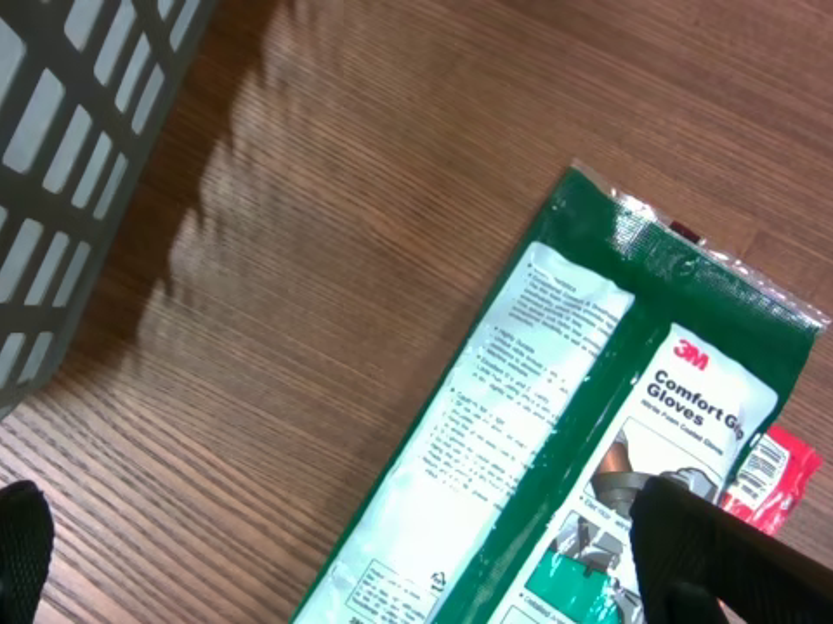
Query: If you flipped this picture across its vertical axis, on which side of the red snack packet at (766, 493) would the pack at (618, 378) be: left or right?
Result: right
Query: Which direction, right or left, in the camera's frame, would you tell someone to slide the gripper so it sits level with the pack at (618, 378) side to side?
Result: right
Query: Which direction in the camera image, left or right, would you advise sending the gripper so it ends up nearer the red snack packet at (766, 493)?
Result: right
